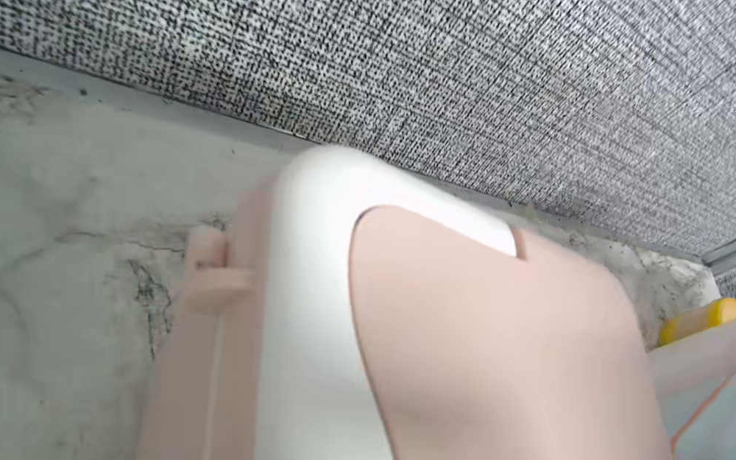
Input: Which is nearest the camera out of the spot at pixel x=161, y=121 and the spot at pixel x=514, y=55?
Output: spot at pixel x=161, y=121
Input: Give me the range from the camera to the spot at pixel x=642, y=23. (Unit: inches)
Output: 14.3
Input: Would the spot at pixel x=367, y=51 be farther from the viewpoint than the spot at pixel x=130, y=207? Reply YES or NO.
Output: YES
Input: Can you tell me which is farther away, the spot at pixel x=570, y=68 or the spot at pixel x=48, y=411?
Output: spot at pixel x=570, y=68
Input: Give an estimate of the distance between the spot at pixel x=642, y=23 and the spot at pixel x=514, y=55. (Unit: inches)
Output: 3.8
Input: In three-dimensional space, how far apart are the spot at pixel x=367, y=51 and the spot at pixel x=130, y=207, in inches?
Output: 6.8
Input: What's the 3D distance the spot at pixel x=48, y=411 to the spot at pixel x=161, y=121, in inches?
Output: 6.0
